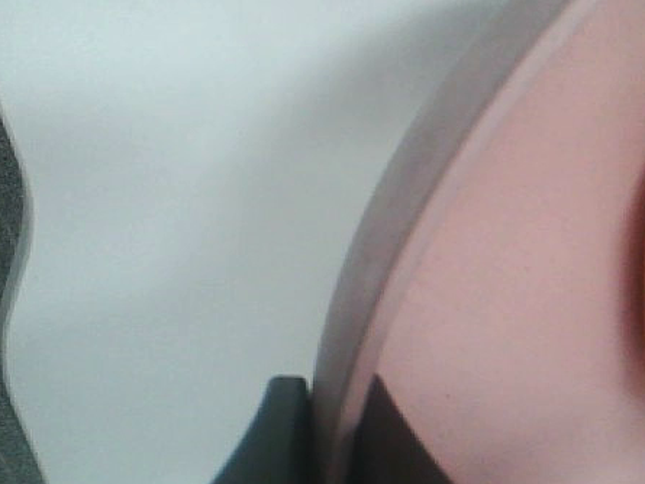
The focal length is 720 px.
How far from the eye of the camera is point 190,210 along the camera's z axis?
0.214 m

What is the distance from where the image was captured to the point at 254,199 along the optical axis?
0.222 metres

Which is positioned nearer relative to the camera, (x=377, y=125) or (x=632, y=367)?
(x=632, y=367)

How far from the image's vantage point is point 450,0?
236mm

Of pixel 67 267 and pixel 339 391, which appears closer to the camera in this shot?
pixel 339 391

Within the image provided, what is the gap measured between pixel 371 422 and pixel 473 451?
0.038m

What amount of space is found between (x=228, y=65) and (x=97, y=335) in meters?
0.087

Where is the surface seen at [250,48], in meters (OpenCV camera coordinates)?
(-0.021, -0.056, 0.208)

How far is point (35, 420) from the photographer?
0.689 ft

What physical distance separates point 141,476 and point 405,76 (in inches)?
6.05

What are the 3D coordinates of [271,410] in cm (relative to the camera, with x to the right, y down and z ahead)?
(-0.7, 2.4, 10.1)

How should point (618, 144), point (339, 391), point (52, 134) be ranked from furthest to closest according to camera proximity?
point (52, 134) > point (618, 144) > point (339, 391)

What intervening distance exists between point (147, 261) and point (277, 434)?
0.127 meters

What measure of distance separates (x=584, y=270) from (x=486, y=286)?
0.070 feet

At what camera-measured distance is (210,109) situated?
0.682ft

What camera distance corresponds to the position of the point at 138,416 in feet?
0.736

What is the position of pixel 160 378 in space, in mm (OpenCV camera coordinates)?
(-50, 42, 224)

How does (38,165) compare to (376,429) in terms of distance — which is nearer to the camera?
(376,429)

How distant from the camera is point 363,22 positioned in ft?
0.730

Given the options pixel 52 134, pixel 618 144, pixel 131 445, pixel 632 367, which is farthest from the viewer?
pixel 131 445

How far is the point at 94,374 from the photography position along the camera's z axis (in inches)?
8.43

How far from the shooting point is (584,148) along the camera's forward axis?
11.5 cm

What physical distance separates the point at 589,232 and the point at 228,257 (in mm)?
125
